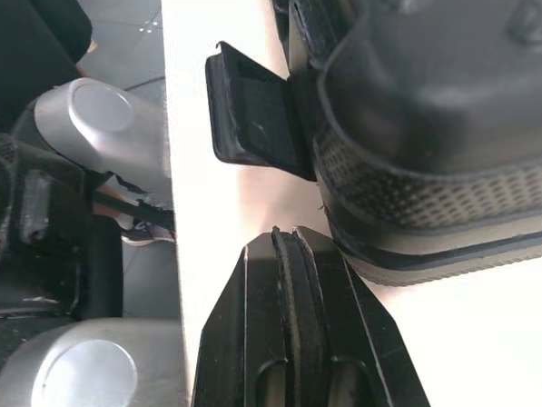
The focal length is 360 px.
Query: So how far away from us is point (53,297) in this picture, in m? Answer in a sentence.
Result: The z-distance from the camera to point (53,297) is 0.245 metres.
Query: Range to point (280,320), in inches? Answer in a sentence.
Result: The z-distance from the camera to point (280,320) is 2.4 inches.
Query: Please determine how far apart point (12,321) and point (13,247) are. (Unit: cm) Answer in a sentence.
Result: The straight-line distance between point (12,321) and point (13,247) is 4.7 centimetres.
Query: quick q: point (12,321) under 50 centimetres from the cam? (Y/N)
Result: Y
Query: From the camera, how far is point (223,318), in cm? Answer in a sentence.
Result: The camera is separated from point (223,318) by 6.2 centimetres.
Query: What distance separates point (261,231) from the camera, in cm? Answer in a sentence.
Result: From the lens, point (261,231) is about 11.8 centimetres away.
